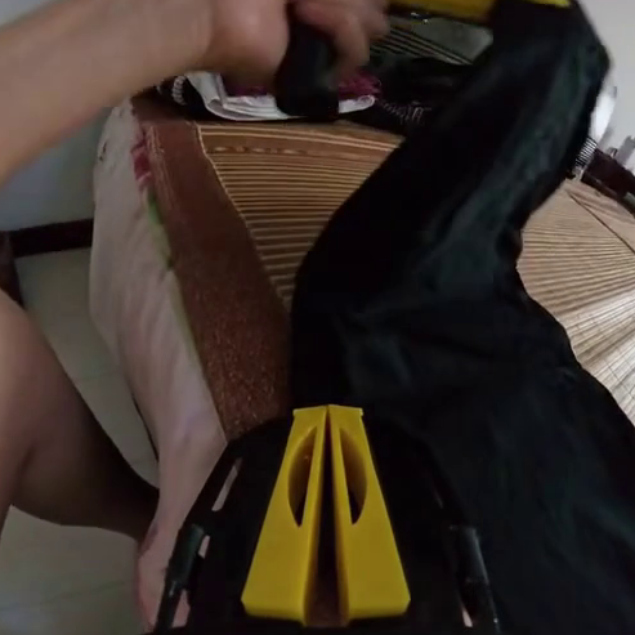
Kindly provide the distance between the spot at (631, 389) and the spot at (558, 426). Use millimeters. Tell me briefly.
roughly 240 mm
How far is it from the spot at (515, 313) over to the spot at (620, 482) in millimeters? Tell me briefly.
Around 198 mm, point to point.
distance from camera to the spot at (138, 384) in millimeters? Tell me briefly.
309 mm from the camera.
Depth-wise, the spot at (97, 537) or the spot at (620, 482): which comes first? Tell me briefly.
The spot at (620, 482), by the look of it.
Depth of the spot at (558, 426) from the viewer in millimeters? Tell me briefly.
Roughly 274 mm from the viewpoint.
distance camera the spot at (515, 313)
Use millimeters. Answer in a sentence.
Its depth is about 348 mm.
